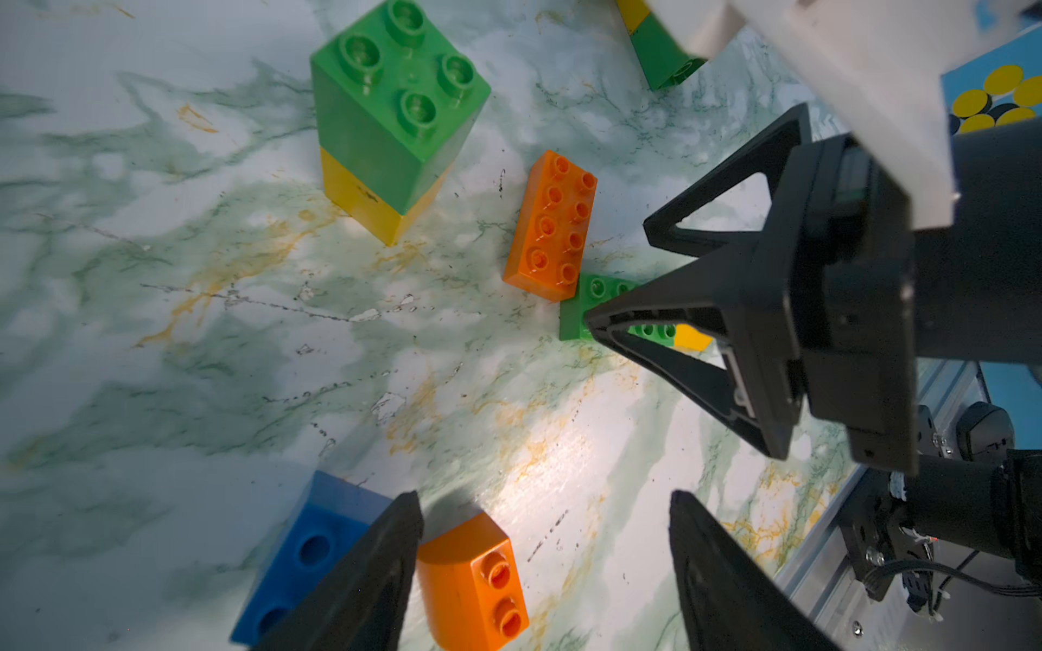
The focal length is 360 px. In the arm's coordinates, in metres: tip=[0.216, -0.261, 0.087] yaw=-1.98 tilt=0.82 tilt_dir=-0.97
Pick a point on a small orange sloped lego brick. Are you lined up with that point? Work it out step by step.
Small orange sloped lego brick: pixel (474, 581)
Where the gripper would land if it went straight down: (453, 461)
Offset right in the image ≈ 0.001 m
Offset up in the image ≈ -0.033 m
Image right, in the arm's axes = (cos(yaw), sin(yaw)) = (cos(-1.98), sin(-1.98)) = (-0.398, -0.917)
Image up, in the arm's axes = (-sin(yaw), cos(yaw)) = (0.917, -0.398)
Move = offset right × image right + offset up × image up = 0.001 × (-0.398, -0.917) + (-0.033) × (0.917, -0.398) = (-0.031, 0.012) m
Target = tip + move = (0.216, -0.261) + (-0.031, 0.012) = (0.185, -0.249) m
Distance to move = √((-0.031)² + 0.012²) = 0.033 m
Lined up (within 0.02 m)? 0.033 ≥ 0.02, so no
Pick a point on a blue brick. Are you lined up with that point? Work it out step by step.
Blue brick: pixel (304, 559)
Where the gripper would land if it went straight down: (453, 461)
Offset right in the image ≈ -0.052 m
Offset up in the image ≈ -0.013 m
Image right, in the arm's axes = (cos(yaw), sin(yaw)) = (cos(-1.98), sin(-1.98)) = (-0.398, -0.917)
Image up, in the arm's axes = (-sin(yaw), cos(yaw)) = (0.917, -0.398)
Move = offset right × image right + offset up × image up = -0.052 × (-0.398, -0.917) + (-0.013) × (0.917, -0.398) = (0.009, 0.053) m
Target = tip + move = (0.216, -0.261) + (0.009, 0.053) = (0.225, -0.208) m
Distance to move = √(0.009² + 0.053²) = 0.054 m
Lined up (within 0.02 m)? 0.054 ≥ 0.02, so no
